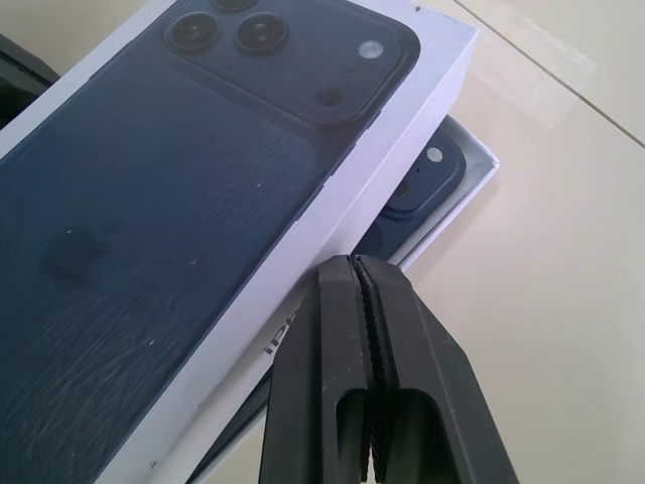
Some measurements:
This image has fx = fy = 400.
Q1. What depth does the camera see the spot at pixel [335, 55] at?
A1. about 106mm

Q2. For this image, is the white box seen at [465, 171] less than 100mm away from the camera? Return a boolean.
A2. false

Q3. What's nearer the camera in this picture, the spot at pixel [378, 352] or the phone seen at [418, 186]?
A3. the spot at pixel [378, 352]

Q4. Estimate depth: the spot at pixel [327, 146].
A4. about 95mm

Q5. What depth does the camera see the spot at pixel [199, 453] at?
A5. about 88mm

Q6. The white box seen at [465, 171] from the phone seen at [418, 186], distance?
A6. about 23mm

Q7. Can you tell how far the spot at pixel [367, 318] is from the camera?
A7. about 71mm

